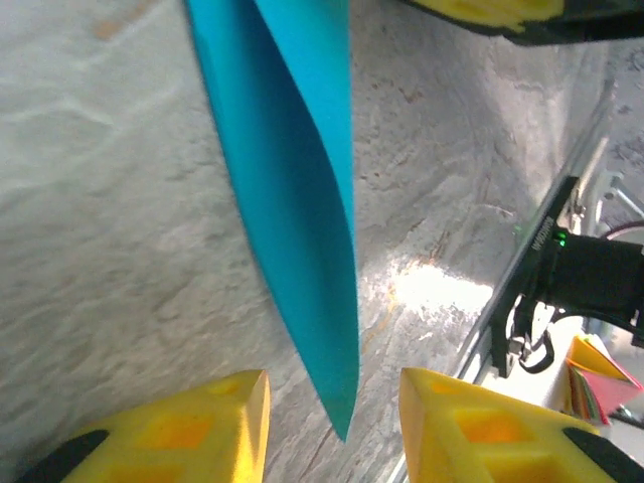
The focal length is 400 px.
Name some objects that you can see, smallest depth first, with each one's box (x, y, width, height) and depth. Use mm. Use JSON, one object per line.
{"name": "blue paper airplane", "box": [187, 0, 172, 440], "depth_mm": 83}
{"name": "colored paper stack", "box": [565, 335, 79, 91], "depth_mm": 591}

